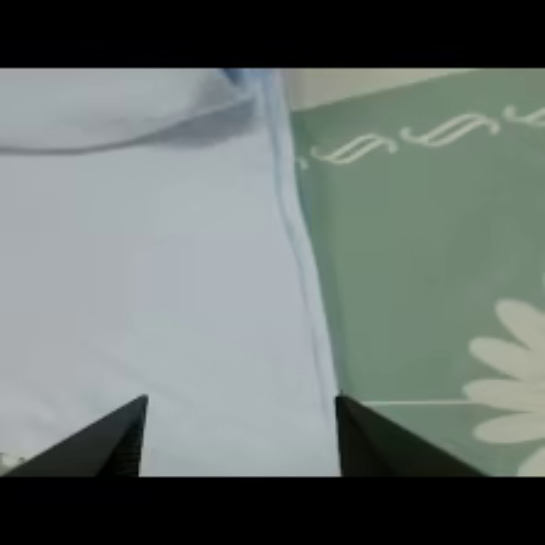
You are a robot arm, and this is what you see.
Measured from the camera, pixel 293,324 is 0.275 metres away.
Of pixel 327,103 and pixel 322,312, the camera is closer to pixel 327,103.
From where the picture was taken, pixel 278,190 is about 0.249 metres away.
The 3D distance between pixel 448,395 and pixel 322,312 comes to 0.068 metres.
